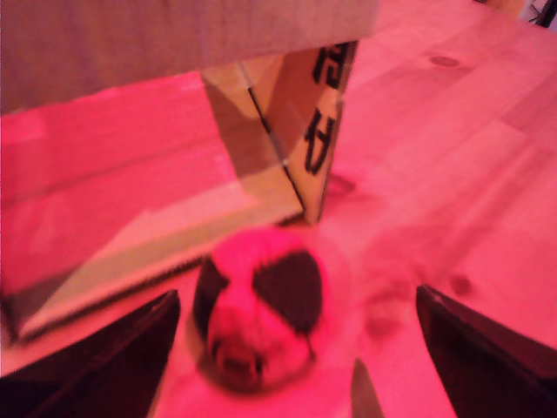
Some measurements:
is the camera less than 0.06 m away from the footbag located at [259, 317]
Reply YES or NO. NO
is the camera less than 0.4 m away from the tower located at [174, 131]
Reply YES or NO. YES
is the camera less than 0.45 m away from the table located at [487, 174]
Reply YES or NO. YES
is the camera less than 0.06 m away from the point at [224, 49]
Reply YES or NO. NO
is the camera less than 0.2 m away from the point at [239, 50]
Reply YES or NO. YES
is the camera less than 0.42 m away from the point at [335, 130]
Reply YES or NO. YES
